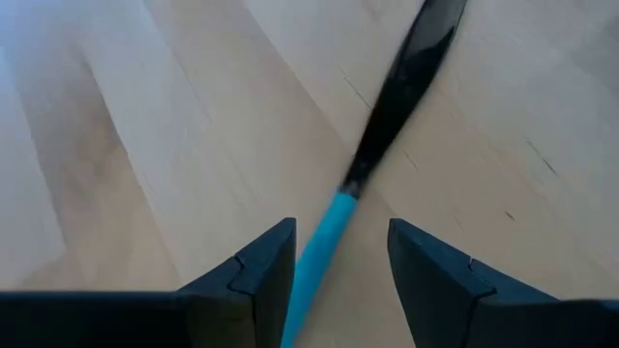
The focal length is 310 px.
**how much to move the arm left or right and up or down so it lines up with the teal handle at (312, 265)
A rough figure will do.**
Jog 1 cm left and 2 cm down.

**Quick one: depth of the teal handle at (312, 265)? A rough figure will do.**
Approximately 12 cm.

